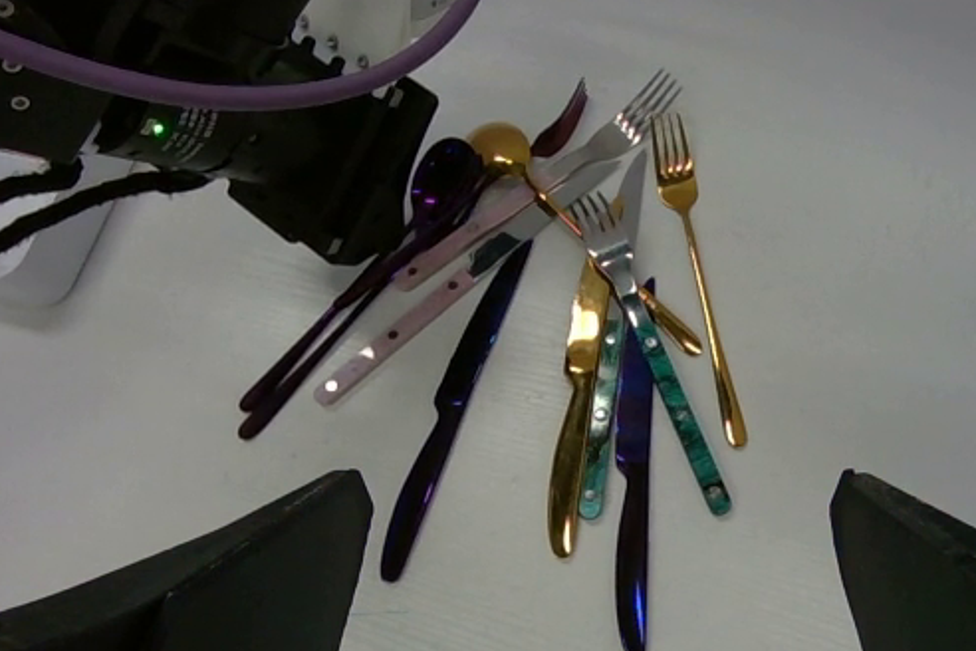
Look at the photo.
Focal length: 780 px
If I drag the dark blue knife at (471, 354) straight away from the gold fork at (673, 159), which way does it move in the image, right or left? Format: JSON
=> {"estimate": "left"}
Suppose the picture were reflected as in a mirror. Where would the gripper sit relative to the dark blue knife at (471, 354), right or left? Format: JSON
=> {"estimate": "left"}
